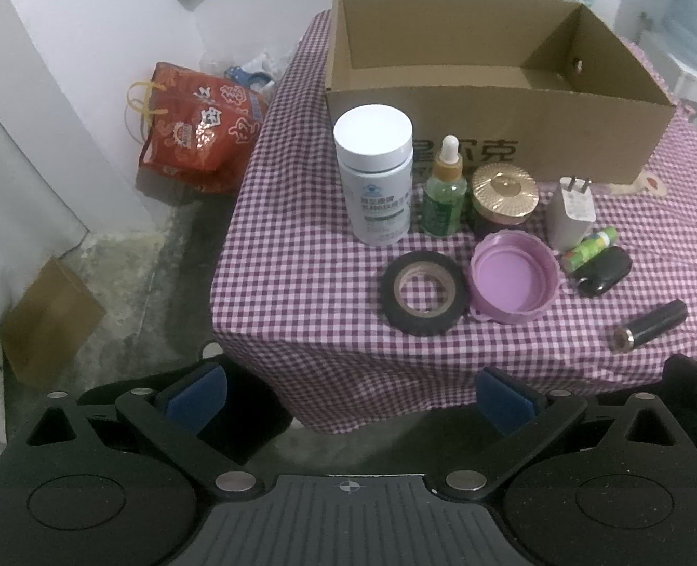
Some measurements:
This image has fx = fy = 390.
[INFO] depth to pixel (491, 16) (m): 0.35
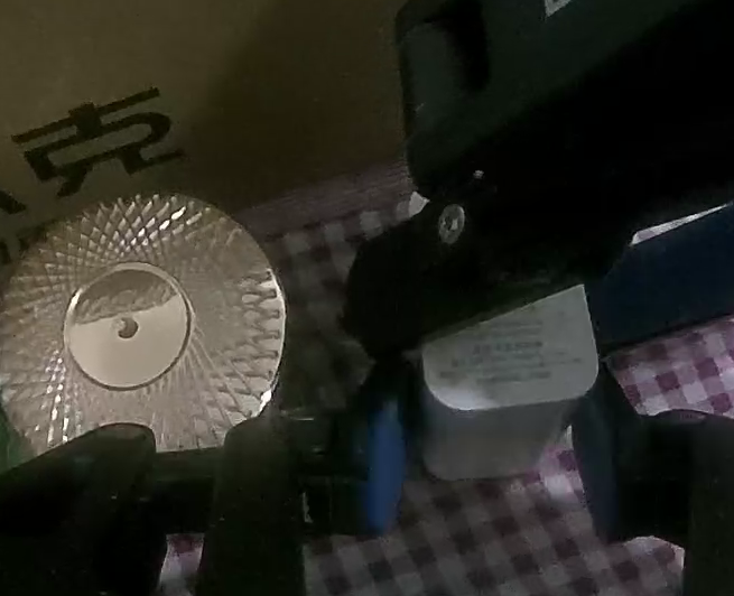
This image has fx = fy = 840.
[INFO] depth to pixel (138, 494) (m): 0.09
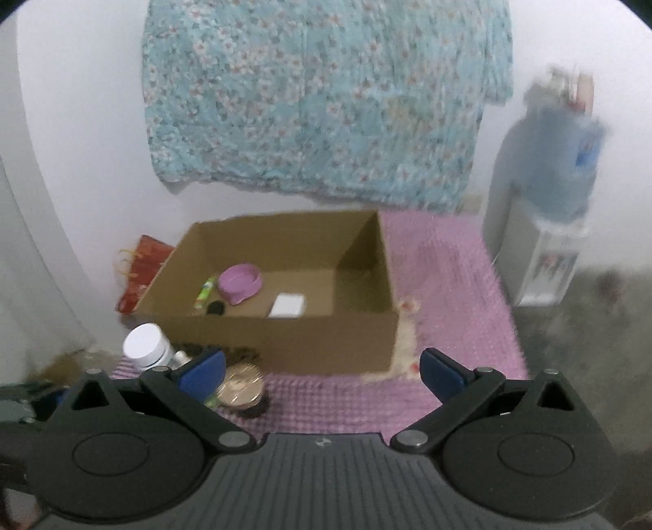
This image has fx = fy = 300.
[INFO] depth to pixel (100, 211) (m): 0.77
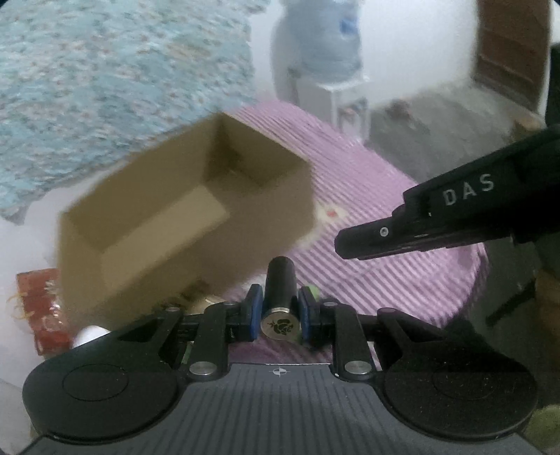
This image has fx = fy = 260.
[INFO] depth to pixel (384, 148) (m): 1.19
